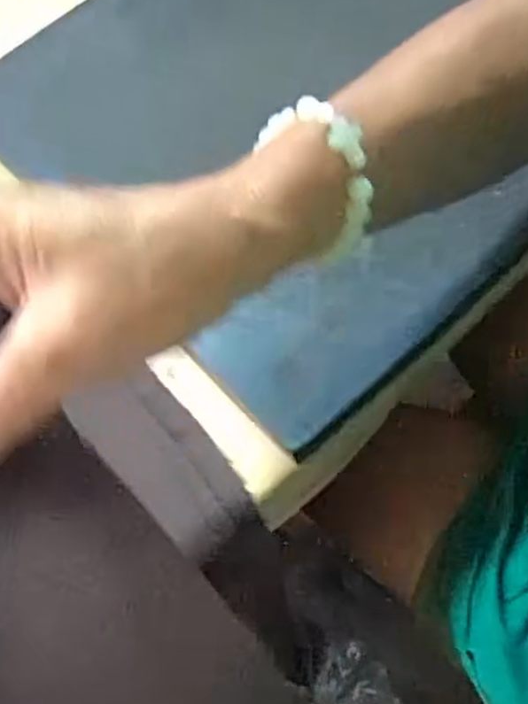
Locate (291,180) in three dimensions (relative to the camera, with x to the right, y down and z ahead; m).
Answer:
(0.009, -0.050, 0.213)

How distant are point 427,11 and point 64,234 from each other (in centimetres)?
37.1

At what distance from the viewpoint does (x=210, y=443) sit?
35.8 centimetres

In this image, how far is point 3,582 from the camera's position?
19.7 cm

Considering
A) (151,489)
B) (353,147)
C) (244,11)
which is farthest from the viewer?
(244,11)

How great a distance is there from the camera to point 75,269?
18.4 cm

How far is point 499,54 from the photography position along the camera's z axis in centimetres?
24.7

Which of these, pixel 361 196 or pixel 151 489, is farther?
pixel 151 489

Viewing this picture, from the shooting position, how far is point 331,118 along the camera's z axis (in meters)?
0.226

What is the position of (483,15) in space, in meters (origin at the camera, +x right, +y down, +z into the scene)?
(0.079, -0.118, 0.255)

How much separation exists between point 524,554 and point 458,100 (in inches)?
11.77

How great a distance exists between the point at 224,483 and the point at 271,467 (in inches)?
0.97

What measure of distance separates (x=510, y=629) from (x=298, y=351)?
22.5cm

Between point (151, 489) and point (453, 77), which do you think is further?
point (151, 489)

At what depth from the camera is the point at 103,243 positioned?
7.26 inches

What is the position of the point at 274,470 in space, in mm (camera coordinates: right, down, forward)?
(6, 61, 350)

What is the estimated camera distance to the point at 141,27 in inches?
18.19

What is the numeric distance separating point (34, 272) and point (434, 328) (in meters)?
0.217

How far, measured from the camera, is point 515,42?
246mm

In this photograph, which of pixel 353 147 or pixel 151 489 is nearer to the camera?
pixel 353 147

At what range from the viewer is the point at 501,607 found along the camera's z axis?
1.376 ft

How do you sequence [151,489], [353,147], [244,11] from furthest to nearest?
[244,11]
[151,489]
[353,147]

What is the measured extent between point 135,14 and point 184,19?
1.22 inches
